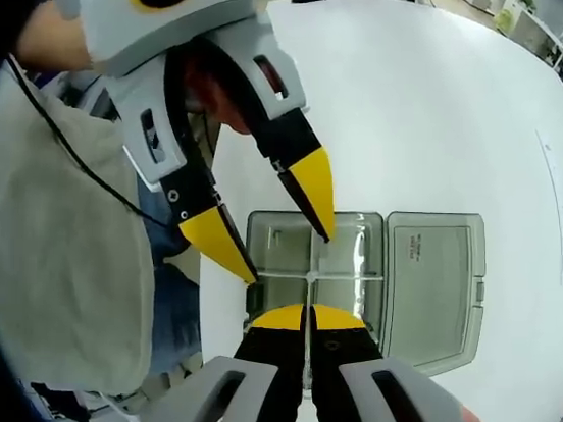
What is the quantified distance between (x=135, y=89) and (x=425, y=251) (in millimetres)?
246

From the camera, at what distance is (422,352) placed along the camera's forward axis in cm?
14.6

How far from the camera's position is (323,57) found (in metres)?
0.278

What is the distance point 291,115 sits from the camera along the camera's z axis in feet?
0.316

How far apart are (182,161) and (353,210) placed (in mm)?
174

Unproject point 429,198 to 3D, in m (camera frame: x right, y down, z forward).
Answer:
(0.163, -0.014, 0.196)

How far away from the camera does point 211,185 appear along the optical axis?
0.094 metres

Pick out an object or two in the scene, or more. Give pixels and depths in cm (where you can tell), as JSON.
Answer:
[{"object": "thin divider", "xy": [310, 267]}, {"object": "clear box", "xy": [365, 277]}, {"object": "desk", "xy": [437, 94], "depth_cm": 22.2}]

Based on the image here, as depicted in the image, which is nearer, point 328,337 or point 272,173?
point 328,337

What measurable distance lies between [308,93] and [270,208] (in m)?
0.169

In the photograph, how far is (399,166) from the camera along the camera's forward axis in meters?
0.213

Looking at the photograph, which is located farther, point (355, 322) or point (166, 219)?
point (166, 219)

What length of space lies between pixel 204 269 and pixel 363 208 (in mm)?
192

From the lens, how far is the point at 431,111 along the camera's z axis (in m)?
0.218

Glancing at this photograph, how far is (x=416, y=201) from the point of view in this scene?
20.0 centimetres

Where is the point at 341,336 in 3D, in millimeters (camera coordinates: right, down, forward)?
(23, 50, 72)

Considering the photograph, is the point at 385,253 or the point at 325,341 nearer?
the point at 325,341

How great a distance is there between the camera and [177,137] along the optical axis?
0.087 meters
